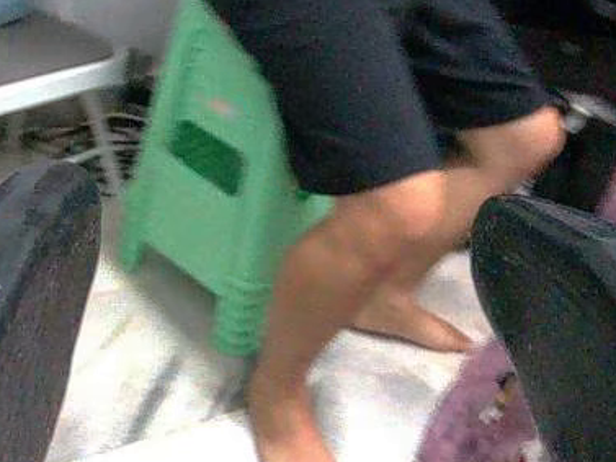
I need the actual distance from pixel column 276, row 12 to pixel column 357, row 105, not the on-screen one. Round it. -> Around 15 cm.
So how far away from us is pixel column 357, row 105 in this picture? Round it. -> Around 74 cm.
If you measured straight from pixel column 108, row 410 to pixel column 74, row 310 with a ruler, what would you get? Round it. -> Around 94 cm.
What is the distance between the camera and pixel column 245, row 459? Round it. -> Around 96 cm.
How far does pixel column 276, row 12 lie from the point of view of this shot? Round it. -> Around 76 cm.
